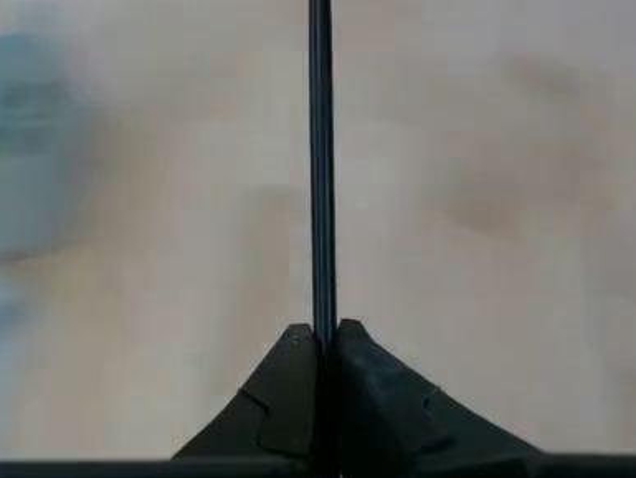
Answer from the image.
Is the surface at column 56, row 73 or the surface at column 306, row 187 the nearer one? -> The surface at column 306, row 187
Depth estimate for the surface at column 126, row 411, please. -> About 0.253 m
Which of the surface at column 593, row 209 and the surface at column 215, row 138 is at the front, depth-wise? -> The surface at column 593, row 209
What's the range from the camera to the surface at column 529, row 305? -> About 0.240 m
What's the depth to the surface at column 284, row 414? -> About 0.067 m
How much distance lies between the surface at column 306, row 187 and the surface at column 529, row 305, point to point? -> About 0.119 m
